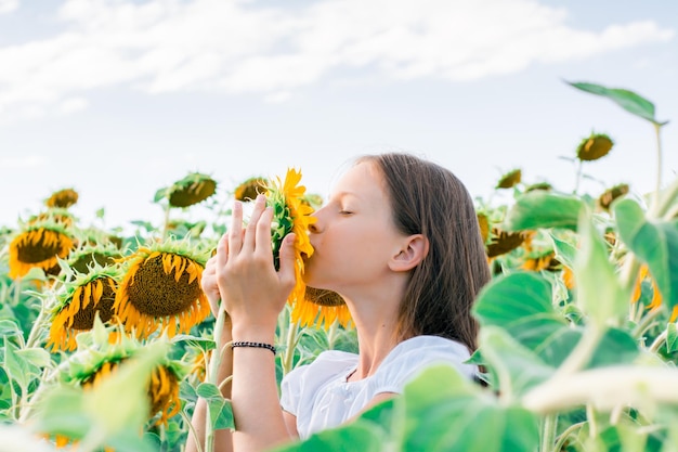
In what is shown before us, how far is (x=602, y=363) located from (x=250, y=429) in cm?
98

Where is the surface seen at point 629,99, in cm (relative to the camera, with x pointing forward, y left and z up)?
(55, -21, 9)

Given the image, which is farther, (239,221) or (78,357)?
(239,221)

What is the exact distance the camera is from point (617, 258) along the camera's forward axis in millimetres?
1331

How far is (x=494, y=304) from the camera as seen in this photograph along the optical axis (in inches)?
20.2

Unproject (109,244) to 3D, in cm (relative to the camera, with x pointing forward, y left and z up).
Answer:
(192, 57, -5)

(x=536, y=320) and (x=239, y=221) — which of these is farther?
(x=239, y=221)

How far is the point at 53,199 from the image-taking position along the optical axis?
163 inches

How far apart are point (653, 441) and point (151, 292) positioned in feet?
3.84

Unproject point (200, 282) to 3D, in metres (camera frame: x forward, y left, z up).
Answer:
(1.55, 0.28, -0.11)

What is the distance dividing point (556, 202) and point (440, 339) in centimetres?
100

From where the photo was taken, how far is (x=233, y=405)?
1.35 m

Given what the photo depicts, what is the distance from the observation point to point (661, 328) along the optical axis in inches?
110

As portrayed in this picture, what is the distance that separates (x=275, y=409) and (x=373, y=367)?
0.30 meters

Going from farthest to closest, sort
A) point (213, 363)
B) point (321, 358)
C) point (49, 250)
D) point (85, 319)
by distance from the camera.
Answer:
1. point (49, 250)
2. point (321, 358)
3. point (85, 319)
4. point (213, 363)

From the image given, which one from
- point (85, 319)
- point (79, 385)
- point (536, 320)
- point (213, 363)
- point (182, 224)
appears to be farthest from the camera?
point (182, 224)

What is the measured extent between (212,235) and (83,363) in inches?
70.5

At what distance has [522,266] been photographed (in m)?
3.47

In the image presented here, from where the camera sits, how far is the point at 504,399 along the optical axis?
404mm

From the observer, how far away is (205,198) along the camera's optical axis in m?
3.00

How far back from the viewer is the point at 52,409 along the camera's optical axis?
380 mm

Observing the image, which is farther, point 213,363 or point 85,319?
point 85,319

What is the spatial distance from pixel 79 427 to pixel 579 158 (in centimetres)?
362
